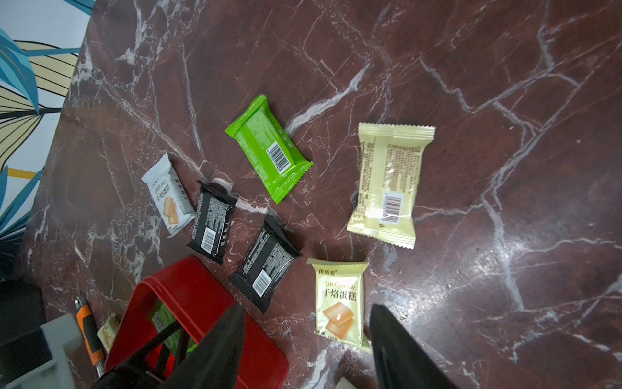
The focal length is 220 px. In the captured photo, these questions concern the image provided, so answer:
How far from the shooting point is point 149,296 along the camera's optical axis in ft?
0.87

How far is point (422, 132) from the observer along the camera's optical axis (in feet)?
0.54

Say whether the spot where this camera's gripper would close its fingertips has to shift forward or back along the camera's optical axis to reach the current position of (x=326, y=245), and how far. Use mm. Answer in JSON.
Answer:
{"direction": "forward", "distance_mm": 118}

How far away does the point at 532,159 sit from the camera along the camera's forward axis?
0.15 meters

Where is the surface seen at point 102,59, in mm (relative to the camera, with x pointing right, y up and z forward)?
(-285, 172, 306)

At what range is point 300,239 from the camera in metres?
0.22

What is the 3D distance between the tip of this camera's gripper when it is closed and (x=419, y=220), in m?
0.13

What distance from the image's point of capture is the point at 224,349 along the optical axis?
74 millimetres

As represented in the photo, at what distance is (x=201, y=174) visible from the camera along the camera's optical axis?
0.26 metres

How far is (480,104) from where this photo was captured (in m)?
0.15

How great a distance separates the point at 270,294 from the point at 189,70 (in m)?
0.25

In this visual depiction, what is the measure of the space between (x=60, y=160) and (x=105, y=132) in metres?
0.15

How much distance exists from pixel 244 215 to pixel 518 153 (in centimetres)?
24.1

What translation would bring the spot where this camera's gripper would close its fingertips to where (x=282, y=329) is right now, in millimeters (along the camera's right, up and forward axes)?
(-26, -93, 150)

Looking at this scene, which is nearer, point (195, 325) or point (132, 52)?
point (195, 325)

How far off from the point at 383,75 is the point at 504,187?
119mm

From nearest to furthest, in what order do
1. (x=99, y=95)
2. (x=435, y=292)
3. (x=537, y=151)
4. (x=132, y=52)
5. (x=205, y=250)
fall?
1. (x=537, y=151)
2. (x=435, y=292)
3. (x=205, y=250)
4. (x=132, y=52)
5. (x=99, y=95)

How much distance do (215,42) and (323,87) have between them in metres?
0.13

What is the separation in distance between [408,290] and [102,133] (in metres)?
0.45

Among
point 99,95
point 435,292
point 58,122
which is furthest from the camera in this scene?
point 58,122

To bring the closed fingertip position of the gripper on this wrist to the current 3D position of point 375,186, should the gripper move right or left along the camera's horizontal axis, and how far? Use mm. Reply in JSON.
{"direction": "right", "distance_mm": 56}

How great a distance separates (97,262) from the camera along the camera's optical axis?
37.8 cm

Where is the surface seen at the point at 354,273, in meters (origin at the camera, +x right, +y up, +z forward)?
(0.044, -0.067, 0.192)

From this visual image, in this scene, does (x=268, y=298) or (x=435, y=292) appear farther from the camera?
(x=268, y=298)

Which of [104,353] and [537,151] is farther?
[104,353]

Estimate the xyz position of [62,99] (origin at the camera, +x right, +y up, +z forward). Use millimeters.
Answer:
(-420, 147, 376)

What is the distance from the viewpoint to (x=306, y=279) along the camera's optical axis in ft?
0.74
